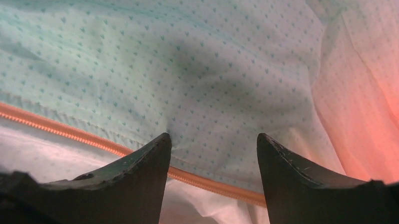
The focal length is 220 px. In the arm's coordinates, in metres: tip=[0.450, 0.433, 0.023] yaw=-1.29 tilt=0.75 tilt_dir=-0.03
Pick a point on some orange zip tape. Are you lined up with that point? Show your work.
Orange zip tape: at (75, 134)
Where the gripper would land if lowered straight down: (211, 134)
Error right in the picture ≈ -0.085 m
Error up in the picture ≈ 0.008 m
Picture right, in the arm's axes = (cos(yaw), sin(yaw)) = (cos(-1.29), sin(-1.29)) = (0.277, -0.961)
Picture up, in the arm's axes = (-sin(yaw), cos(yaw)) = (0.961, 0.277)
Move = error right × picture right + error up × picture up = -0.085 × (0.277, -0.961) + 0.008 × (0.961, 0.277) = (-0.016, 0.084) m
Target = tip + move = (0.450, 0.433) + (-0.016, 0.084) = (0.434, 0.517) m
Distance to move = √((-0.016)² + 0.084²) = 0.086 m
Lined up (within 0.02 m)? 0.086 ≥ 0.02, so no
